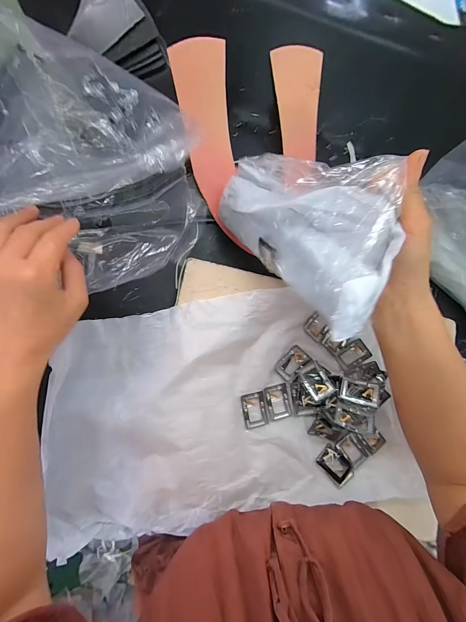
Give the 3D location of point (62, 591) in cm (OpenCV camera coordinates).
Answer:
(-57.8, 94.9, 94.4)

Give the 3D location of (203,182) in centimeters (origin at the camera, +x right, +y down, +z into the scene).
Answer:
(-3.8, -16.6, 36.0)

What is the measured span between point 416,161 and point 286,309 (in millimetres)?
193

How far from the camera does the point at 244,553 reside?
0.766 ft

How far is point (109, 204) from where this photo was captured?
1.081 ft

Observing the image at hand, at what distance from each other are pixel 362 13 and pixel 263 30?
5.47 inches

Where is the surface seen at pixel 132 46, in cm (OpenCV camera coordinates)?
(-12.4, -32.5, 34.4)

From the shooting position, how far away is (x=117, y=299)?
0.349 m

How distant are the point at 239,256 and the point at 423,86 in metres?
0.362

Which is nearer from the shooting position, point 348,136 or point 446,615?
point 446,615

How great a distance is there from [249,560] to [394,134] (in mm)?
562

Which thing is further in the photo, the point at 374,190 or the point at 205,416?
the point at 205,416

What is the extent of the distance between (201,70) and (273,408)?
16.54 inches

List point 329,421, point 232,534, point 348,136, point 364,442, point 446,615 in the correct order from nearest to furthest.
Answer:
point 446,615 < point 232,534 < point 329,421 < point 364,442 < point 348,136

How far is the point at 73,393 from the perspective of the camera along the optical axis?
31.8 cm

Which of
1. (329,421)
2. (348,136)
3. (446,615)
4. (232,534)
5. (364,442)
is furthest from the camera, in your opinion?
(348,136)

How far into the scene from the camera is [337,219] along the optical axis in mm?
233

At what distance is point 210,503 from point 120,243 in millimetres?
306

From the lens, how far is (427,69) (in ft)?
1.276

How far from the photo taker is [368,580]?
207mm

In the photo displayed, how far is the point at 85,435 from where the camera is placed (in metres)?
0.316

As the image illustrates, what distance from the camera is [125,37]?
0.336m
